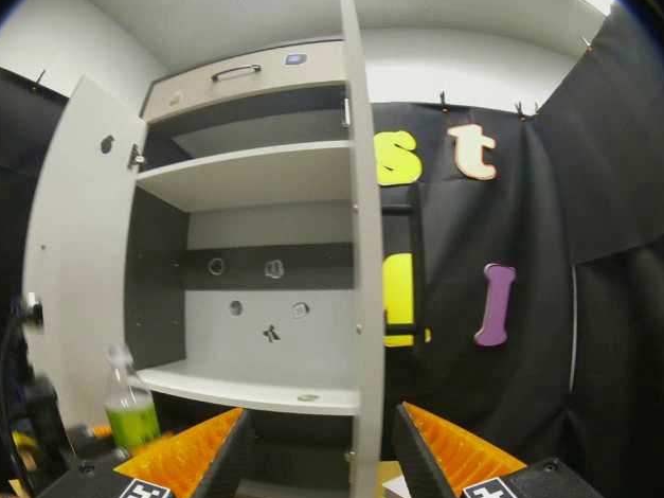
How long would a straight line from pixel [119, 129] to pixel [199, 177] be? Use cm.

24.3 cm

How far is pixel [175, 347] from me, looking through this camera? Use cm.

73.7 cm

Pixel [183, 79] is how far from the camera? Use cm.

61.1 cm

